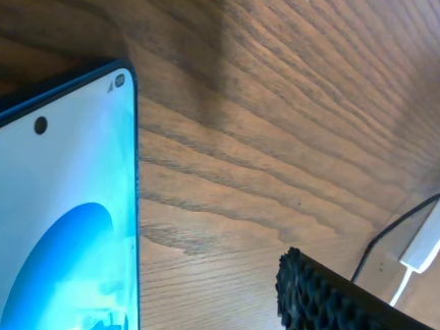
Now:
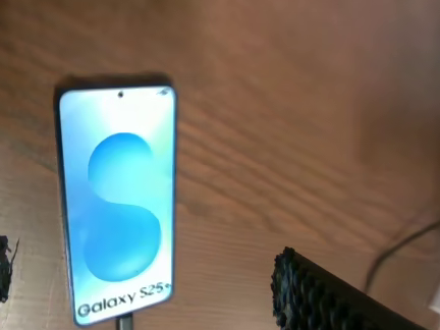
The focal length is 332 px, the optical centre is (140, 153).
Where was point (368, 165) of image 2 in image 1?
[397, 140]
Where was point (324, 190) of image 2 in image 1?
[348, 180]
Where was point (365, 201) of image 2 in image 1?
[382, 181]
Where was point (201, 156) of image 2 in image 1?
[210, 171]
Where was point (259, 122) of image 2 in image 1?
[298, 105]
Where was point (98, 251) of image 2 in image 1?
out of view
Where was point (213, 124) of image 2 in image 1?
[234, 118]
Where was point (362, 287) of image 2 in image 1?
[353, 266]
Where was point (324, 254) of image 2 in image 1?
[330, 248]
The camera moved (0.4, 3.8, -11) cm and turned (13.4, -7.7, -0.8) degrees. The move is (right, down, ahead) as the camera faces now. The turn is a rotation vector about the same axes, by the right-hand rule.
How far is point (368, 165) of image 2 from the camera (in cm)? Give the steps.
Same point in image 1: (397, 140)
Lens distortion: small
With the camera's turn undone = (397, 140) rotated by (-13.4, 7.7, 0.8) degrees = (484, 227)
Shift in x = 484 - 368 = 116 px
Pixels from centre = 484 - 140 = 344 px
Depth = (focal length × move right - pixels from centre × move ahead) / shift = (332 × 0.4 - 344 × (-11)) / 116 = (132.8 - (-3784)) / 116 = 3916.8 / 116 = 33.8 cm
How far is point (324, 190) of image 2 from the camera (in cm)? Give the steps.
Same point in image 1: (348, 180)
Lens distortion: small
With the camera's turn undone = (348, 180) rotated by (-13.4, 7.7, 0.8) degrees = (429, 273)
Shift in x = 429 - 324 = 105 px
Pixels from centre = 429 - 140 = 289 px
Depth = (focal length × move right - pixels from centre × move ahead) / shift = (332 × 0.4 - 289 × (-11)) / 105 = (132.8 - (-3179)) / 105 = 3311.8 / 105 = 31.5 cm
